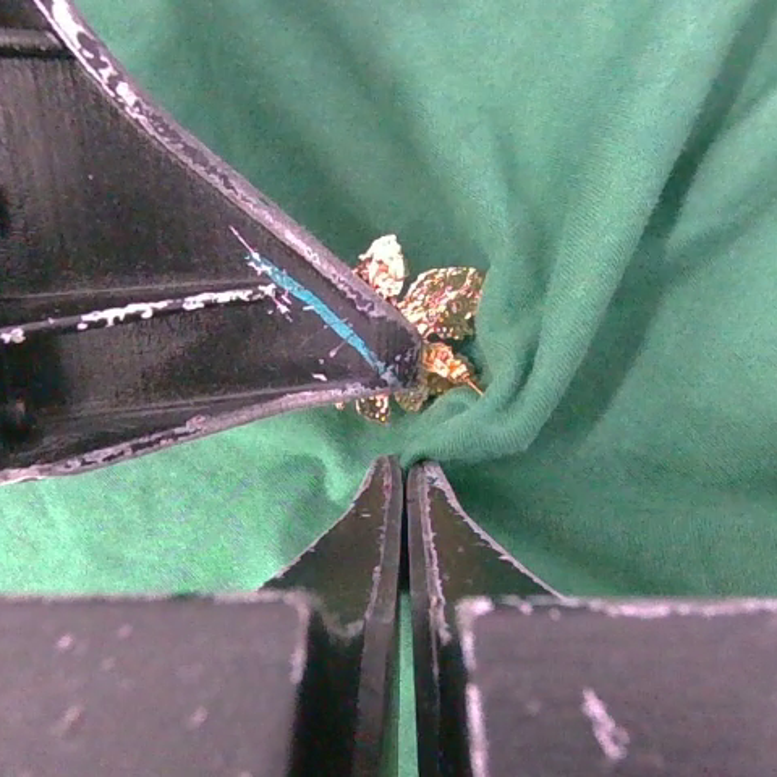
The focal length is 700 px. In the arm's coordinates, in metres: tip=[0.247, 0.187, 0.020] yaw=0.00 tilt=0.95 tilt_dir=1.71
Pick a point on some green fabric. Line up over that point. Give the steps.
Green fabric: pixel (768, 193)
Spot straight below the gripper: (415, 466)
Offset right in the picture ~ 0.076 m
Offset up in the picture ~ 0.058 m
Picture right, in the arm's axes = (cos(yaw), sin(yaw)) = (cos(0.00), sin(0.00)) = (1.000, 0.000)
Picture up, in the arm's axes = (-sin(yaw), cos(yaw)) = (0.000, 1.000)
Move = offset right * picture right + offset up * picture up = 0.076 * (1.000, 0.000) + 0.058 * (0.000, 1.000) = (0.076, 0.058) m
Target = tip + move = (0.247, 0.187) + (0.076, 0.058) = (0.323, 0.245) m
Length of the move = sqrt(0.076**2 + 0.058**2) = 0.096 m
Already lined up (within 0.02 m)? 0.096 >= 0.02, so no
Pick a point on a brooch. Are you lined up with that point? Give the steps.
Brooch: pixel (439, 303)
Spot straight below the gripper: (415, 466)
Offset right in the picture ~ 0.007 m
Offset up in the picture ~ 0.036 m
Picture right, in the arm's axes = (cos(yaw), sin(yaw)) = (cos(0.00), sin(0.00)) = (1.000, 0.000)
Picture up, in the arm's axes = (-sin(yaw), cos(yaw)) = (0.000, 1.000)
Move = offset right * picture right + offset up * picture up = 0.007 * (1.000, 0.000) + 0.036 * (0.000, 1.000) = (0.007, 0.036) m
Target = tip + move = (0.247, 0.187) + (0.007, 0.036) = (0.254, 0.223) m
Length of the move = sqrt(0.007**2 + 0.036**2) = 0.037 m
Lined up (within 0.02 m)? 0.037 >= 0.02, so no
